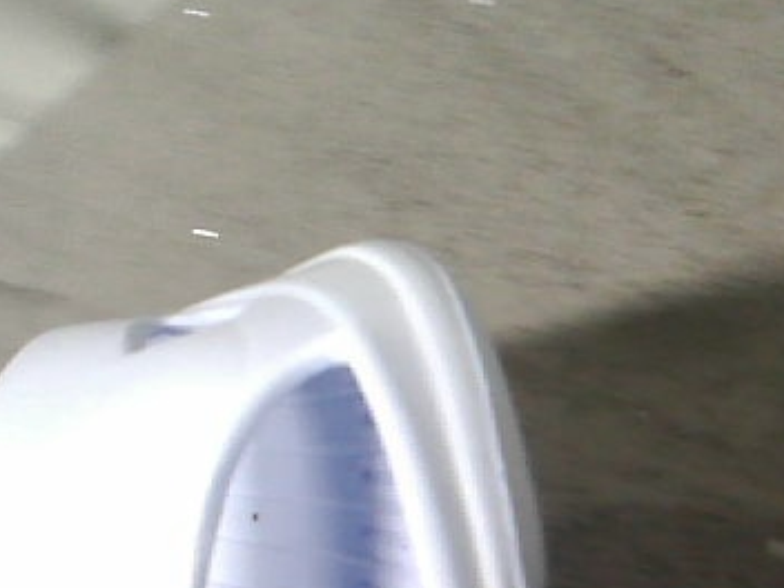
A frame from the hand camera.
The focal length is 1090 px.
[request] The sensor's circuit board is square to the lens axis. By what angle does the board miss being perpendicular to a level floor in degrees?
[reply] 34
